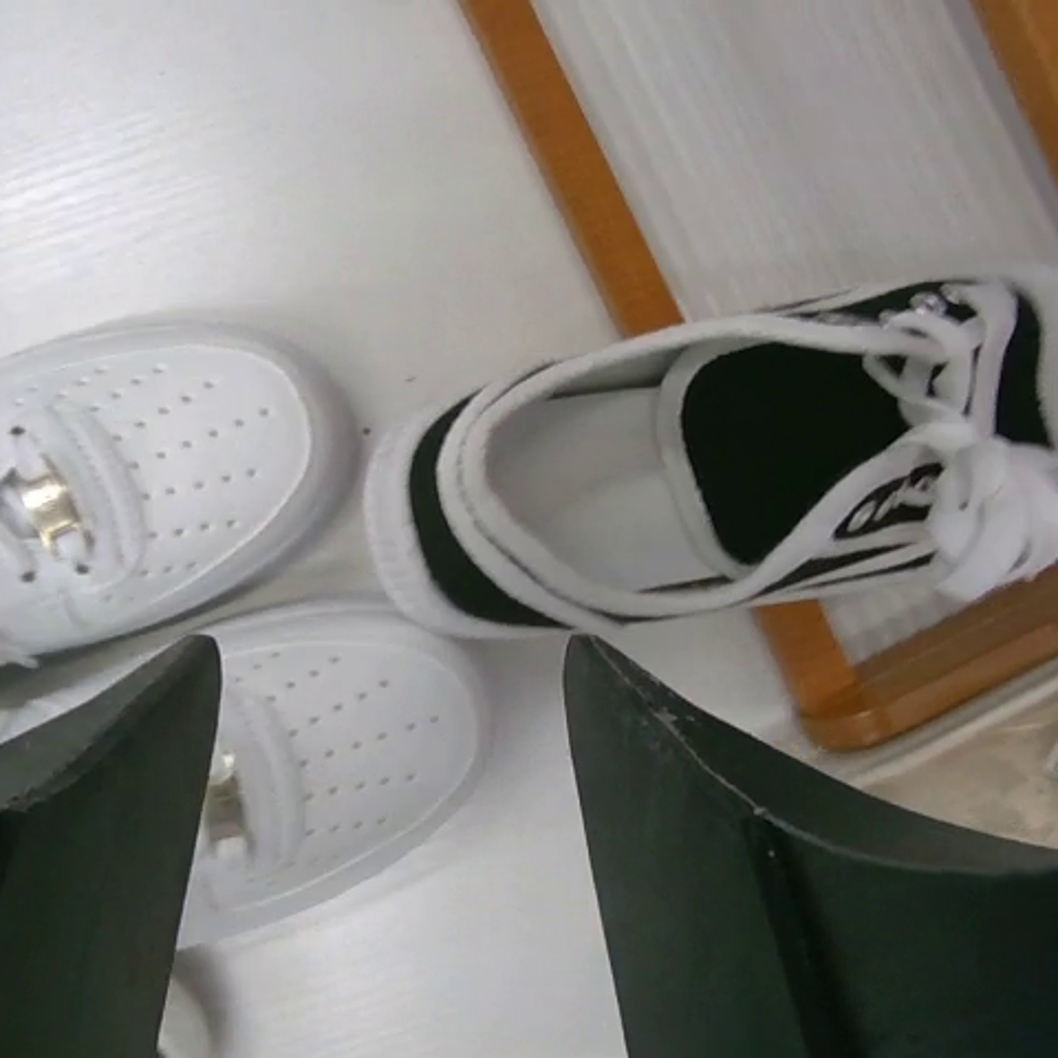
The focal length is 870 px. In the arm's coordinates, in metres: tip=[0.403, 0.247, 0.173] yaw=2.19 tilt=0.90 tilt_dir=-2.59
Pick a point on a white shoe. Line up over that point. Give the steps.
White shoe: at (355, 715)
Going straight down, the gripper lands at: (363, 609)
Offset right in the picture ~ -0.004 m
Offset up in the picture ~ -0.029 m
Picture right, in the arm's axes = (cos(yaw), sin(yaw)) = (cos(2.19), sin(2.19)) = (-0.580, 0.814)
Picture up, in the arm's axes = (-sin(yaw), cos(yaw)) = (-0.814, -0.580)
Move = offset right * picture right + offset up * picture up = -0.004 * (-0.580, 0.814) + (-0.029) * (-0.814, -0.580) = (0.026, 0.014) m
Goal = tip + move = (0.403, 0.247) + (0.026, 0.014) = (0.429, 0.261) m
Length of the move = sqrt(0.026**2 + 0.014**2) = 0.030 m
Lined up already (within 0.02 m)? 0.030 >= 0.02, so no
